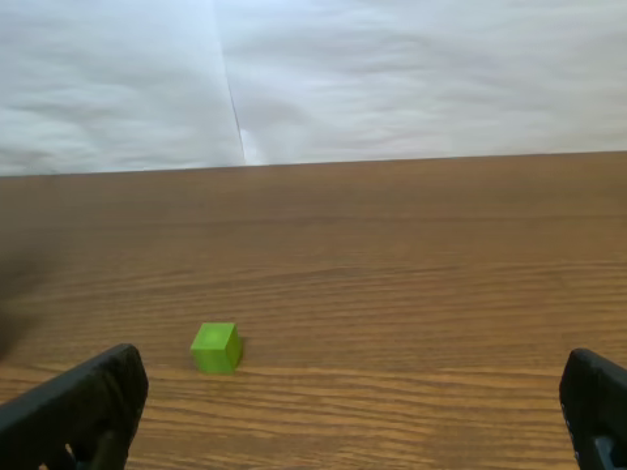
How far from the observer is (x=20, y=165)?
744 millimetres

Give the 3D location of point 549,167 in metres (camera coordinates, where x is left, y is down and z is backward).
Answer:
(-0.317, -0.091, -0.546)

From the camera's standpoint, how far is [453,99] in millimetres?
564

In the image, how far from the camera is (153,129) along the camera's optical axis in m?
0.667

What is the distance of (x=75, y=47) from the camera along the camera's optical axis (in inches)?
24.32

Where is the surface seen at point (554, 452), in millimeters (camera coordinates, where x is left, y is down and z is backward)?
(-142, 128, -235)

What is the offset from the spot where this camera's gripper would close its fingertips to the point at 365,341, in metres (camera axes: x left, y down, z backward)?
(-0.031, 0.054, -0.235)

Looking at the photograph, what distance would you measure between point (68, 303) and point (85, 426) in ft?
1.267

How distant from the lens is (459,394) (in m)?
0.278

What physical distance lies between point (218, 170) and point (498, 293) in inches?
18.12

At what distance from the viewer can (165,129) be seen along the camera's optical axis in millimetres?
663

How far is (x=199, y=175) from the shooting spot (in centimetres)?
65.7

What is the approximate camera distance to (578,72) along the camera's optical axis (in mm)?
518

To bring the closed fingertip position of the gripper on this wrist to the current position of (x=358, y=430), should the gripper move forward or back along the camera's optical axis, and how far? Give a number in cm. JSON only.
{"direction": "forward", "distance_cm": 17.0}

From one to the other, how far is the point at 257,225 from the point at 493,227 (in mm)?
266

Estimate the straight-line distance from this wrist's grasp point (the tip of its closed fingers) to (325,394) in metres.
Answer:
0.213

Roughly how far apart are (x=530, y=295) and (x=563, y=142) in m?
0.332

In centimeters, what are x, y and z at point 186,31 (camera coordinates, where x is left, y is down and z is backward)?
(16.6, -26.7, -57.9)

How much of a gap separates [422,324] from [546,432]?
11.7 cm

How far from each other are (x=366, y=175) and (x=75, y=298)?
371mm

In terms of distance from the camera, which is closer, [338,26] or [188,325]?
[188,325]

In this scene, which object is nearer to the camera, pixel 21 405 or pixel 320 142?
pixel 21 405

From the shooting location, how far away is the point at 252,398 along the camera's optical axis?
0.984ft

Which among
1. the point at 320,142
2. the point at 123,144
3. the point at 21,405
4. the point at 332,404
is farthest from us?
the point at 123,144

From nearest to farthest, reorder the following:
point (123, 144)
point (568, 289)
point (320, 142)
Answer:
point (568, 289) → point (320, 142) → point (123, 144)

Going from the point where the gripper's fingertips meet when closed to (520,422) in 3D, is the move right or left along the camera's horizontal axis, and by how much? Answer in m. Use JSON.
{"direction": "right", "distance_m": 0.120}

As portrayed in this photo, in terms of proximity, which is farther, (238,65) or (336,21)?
(238,65)
